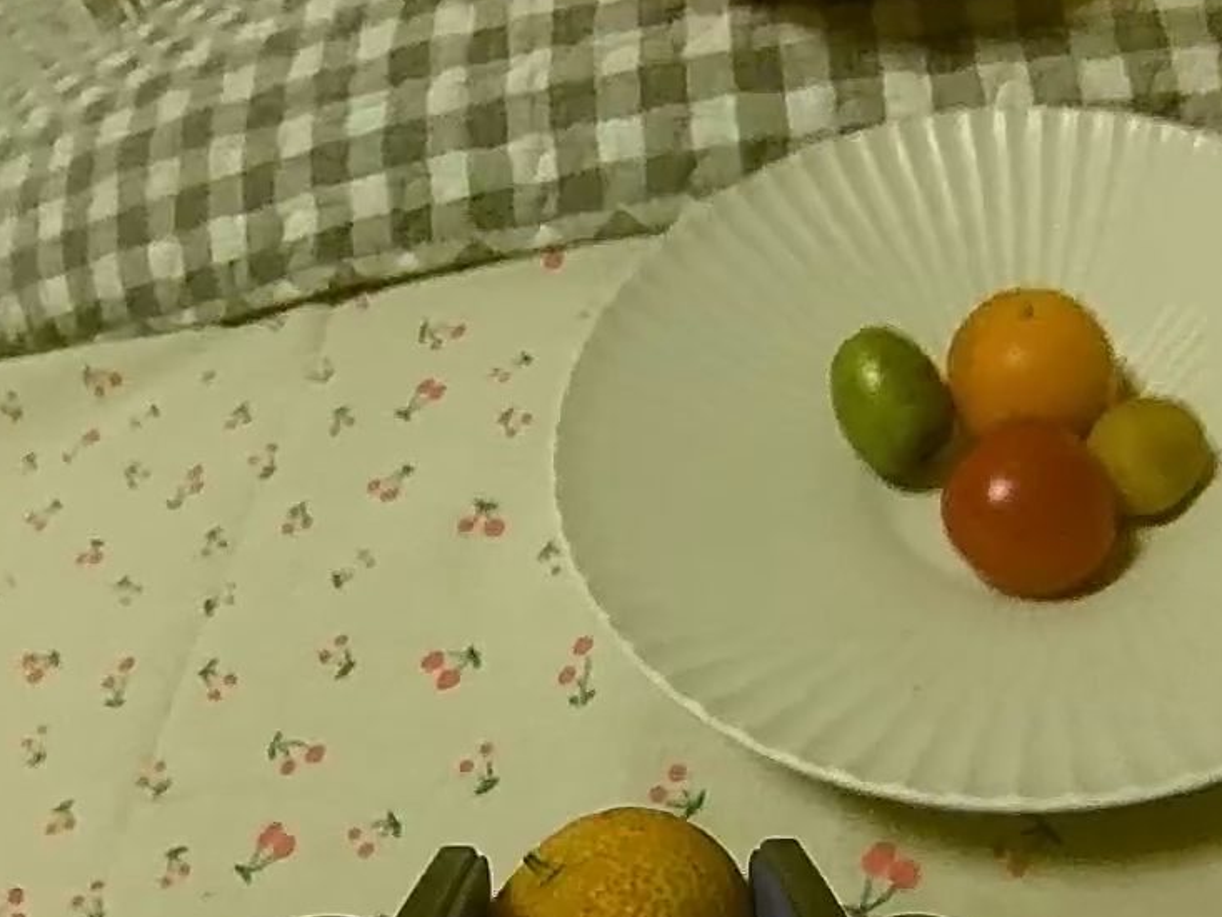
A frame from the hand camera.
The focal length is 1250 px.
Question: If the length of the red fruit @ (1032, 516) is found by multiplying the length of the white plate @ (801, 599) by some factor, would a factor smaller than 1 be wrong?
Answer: No.

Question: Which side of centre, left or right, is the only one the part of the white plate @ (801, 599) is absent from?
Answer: Left.

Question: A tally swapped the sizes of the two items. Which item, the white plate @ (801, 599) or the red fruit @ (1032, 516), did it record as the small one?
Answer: The white plate.

